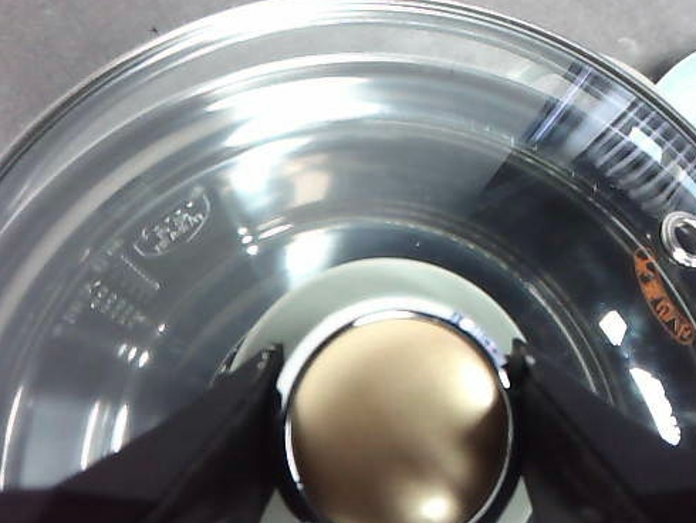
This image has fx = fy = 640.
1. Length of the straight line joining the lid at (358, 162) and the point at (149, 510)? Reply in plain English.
The 3D distance between the lid at (358, 162) and the point at (149, 510) comes to 116 millimetres.
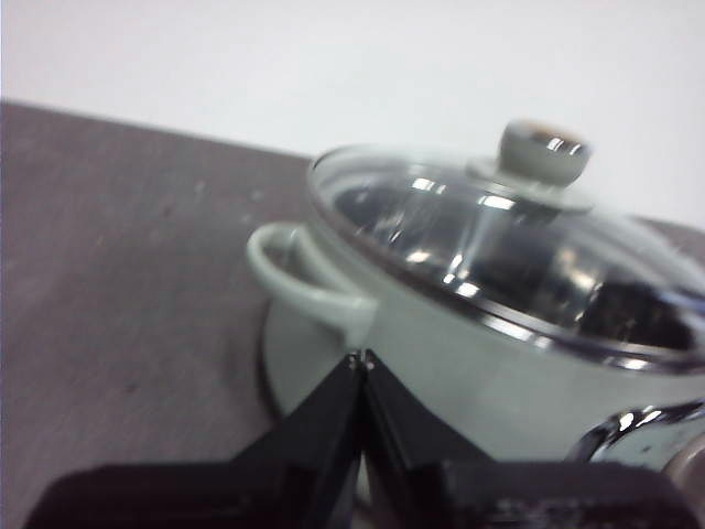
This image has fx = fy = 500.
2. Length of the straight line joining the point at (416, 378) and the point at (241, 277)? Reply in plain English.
The 3D distance between the point at (416, 378) and the point at (241, 277) comes to 254 millimetres.
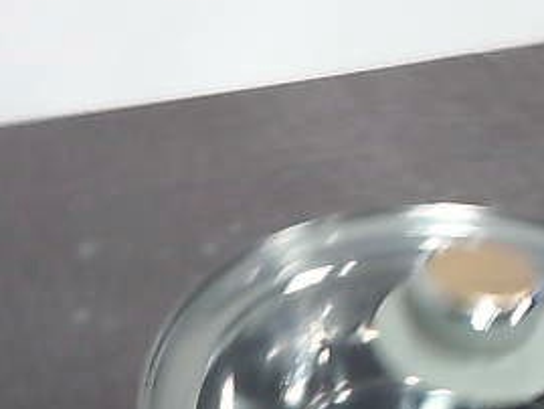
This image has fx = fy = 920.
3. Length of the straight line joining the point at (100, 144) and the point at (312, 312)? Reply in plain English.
The 3D distance between the point at (100, 144) and the point at (312, 312) comes to 402 millimetres.
